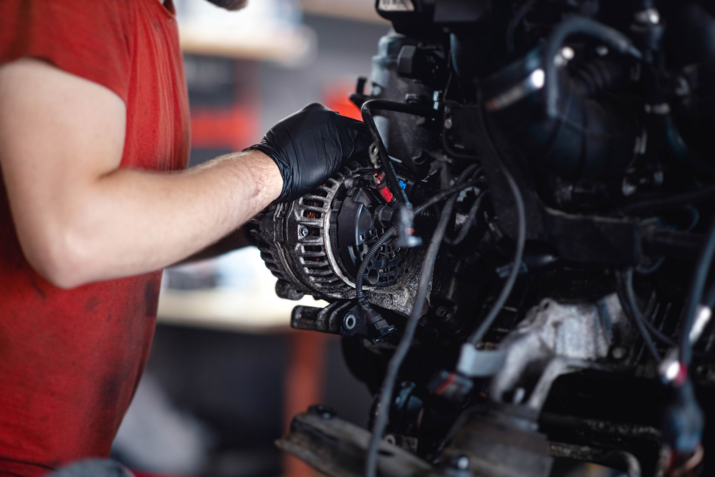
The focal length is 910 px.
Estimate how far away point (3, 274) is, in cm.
98.9
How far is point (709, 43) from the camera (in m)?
0.83
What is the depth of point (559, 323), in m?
0.90
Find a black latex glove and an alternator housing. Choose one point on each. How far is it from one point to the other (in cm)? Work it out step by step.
Black latex glove: pixel (312, 147), depth ≈ 101.2 cm
Alternator housing: pixel (327, 239), depth ≈ 100.0 cm
Difference in the image plane ≈ 10.3 cm
Depth difference = 101.2 - 100.0 = 1.2 cm
Distance = sqrt(difference in the image plane^2 + depth difference^2) = sqrt(10.3^2 + 1.2^2) = 10.4 cm
